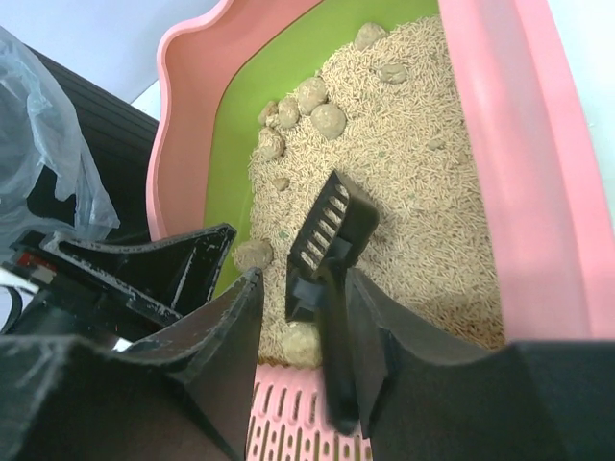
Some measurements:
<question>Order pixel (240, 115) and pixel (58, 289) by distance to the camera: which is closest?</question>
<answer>Pixel (58, 289) is closer to the camera.</answer>
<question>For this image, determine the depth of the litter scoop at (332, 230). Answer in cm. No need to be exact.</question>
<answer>It's 24 centimetres away.</answer>
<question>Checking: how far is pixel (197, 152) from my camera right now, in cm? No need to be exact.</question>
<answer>About 33 centimetres from the camera.</answer>
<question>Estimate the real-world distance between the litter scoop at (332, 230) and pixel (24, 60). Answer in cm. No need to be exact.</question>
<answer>approx 24 centimetres</answer>
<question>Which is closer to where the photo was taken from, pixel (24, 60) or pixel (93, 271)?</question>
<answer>Looks like pixel (93, 271).</answer>
